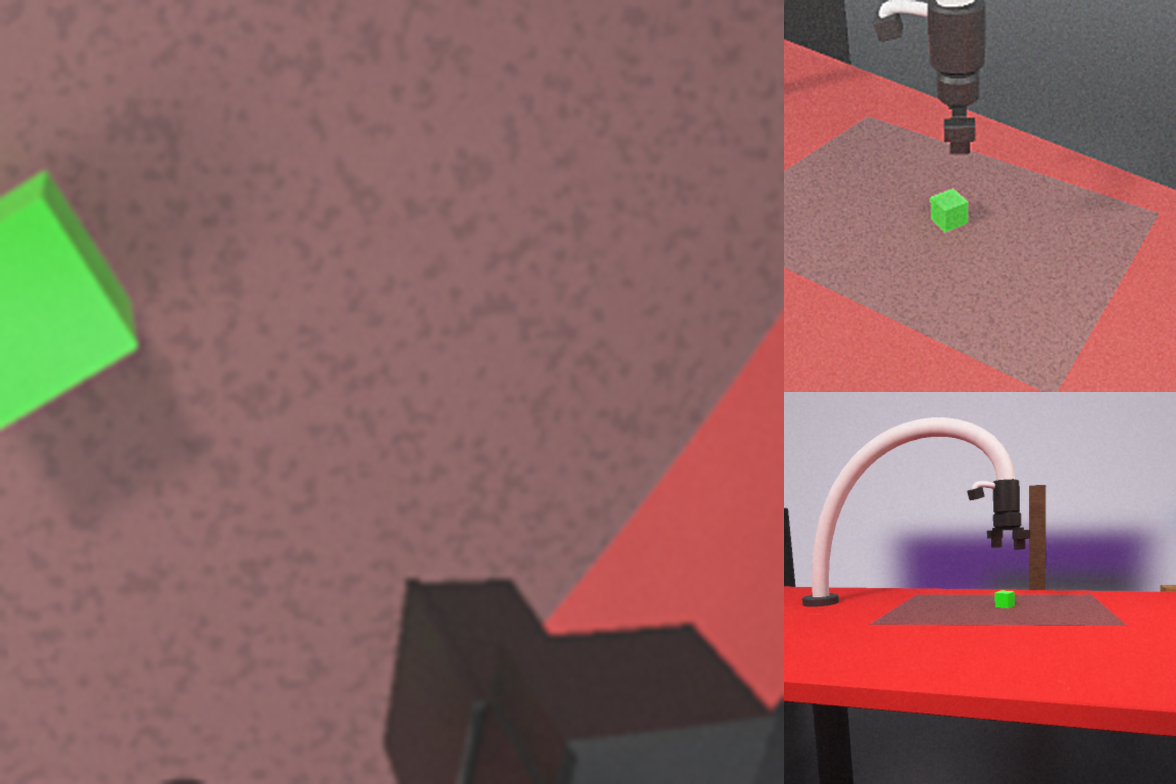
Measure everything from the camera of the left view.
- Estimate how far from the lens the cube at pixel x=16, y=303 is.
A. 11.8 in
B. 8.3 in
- B. 8.3 in
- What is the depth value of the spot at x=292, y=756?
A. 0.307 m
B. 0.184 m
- A. 0.307 m
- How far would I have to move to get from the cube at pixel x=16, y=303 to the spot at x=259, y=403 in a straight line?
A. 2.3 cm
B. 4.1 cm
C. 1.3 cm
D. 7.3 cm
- D. 7.3 cm
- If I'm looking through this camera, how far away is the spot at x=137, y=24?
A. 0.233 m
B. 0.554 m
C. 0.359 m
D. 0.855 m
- A. 0.233 m
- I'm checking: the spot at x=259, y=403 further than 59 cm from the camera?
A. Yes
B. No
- B. No
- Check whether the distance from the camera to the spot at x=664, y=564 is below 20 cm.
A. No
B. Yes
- A. No
